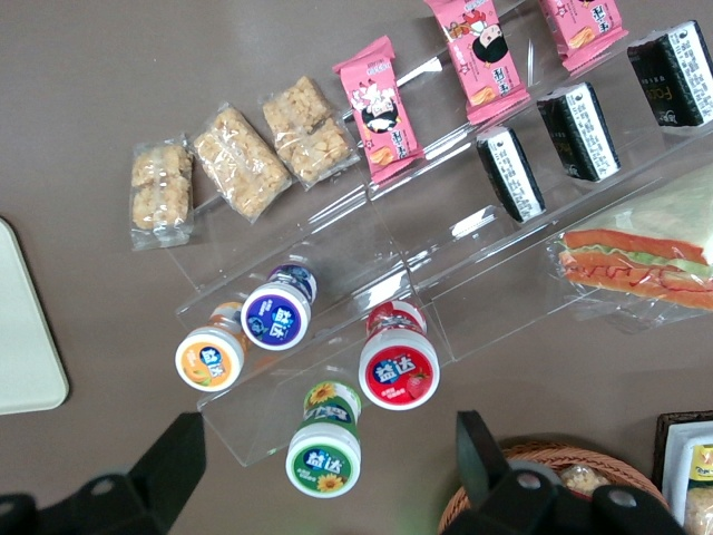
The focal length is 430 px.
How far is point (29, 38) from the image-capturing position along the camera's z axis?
0.458 m

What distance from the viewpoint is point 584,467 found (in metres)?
0.523

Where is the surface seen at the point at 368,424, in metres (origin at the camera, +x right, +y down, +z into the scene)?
(0.009, 0.208, 0.571)

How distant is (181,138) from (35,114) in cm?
17.0

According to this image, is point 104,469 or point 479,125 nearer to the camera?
point 479,125

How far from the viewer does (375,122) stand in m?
0.403

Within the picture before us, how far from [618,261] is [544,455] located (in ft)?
1.023

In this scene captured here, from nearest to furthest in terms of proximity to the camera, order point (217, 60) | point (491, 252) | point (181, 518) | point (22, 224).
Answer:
1. point (491, 252)
2. point (217, 60)
3. point (22, 224)
4. point (181, 518)

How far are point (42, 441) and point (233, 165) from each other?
49.2cm

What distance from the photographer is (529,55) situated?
1.438 feet

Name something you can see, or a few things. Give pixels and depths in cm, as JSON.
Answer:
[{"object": "green gum", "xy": [324, 451], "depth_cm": 30.7}]

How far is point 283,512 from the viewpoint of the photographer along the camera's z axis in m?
0.617

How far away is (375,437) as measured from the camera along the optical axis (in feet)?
1.889

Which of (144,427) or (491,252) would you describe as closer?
(491,252)

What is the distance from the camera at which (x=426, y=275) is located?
0.505 metres

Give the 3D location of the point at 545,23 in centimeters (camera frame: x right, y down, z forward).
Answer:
(18.6, -24.7, 43.0)

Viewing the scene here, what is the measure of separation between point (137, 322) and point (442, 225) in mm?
399

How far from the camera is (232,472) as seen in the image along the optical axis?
60.1 cm
